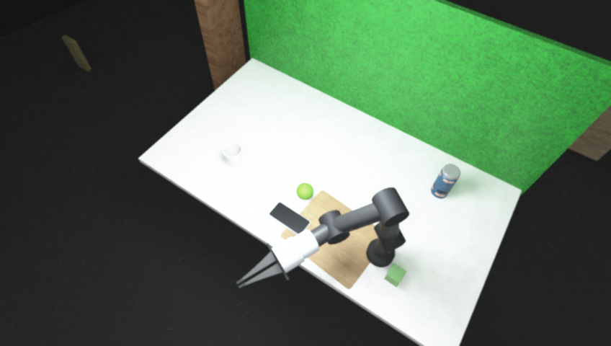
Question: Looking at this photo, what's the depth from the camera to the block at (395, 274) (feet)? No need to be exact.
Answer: 4 feet.

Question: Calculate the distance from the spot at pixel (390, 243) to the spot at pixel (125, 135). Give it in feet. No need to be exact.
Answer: 6 feet.

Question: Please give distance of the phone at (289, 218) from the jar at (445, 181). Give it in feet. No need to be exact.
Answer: 2 feet.

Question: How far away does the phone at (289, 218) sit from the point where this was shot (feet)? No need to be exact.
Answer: 4 feet.

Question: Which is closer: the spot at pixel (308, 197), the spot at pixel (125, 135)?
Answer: The spot at pixel (308, 197).

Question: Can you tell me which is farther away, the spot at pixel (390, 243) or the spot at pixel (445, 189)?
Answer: The spot at pixel (445, 189).

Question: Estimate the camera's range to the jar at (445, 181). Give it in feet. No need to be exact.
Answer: 4 feet.

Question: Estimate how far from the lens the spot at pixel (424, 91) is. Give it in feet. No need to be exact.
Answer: 5 feet.

